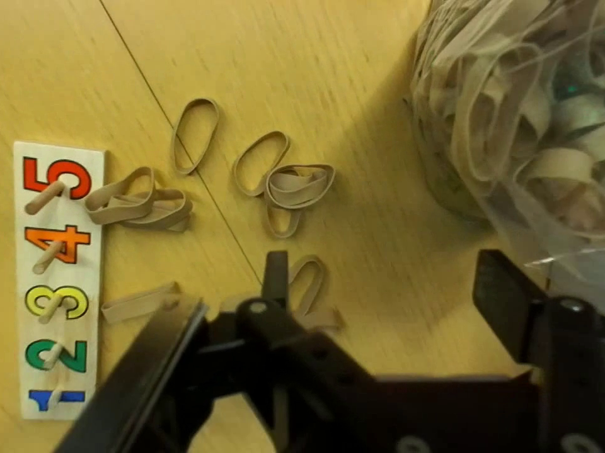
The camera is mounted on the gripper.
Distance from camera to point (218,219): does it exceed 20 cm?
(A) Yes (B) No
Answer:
(A)
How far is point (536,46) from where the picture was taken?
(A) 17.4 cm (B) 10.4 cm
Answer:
(A)
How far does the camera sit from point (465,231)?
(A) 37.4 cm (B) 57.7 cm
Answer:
(A)
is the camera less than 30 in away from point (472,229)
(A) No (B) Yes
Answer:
(B)
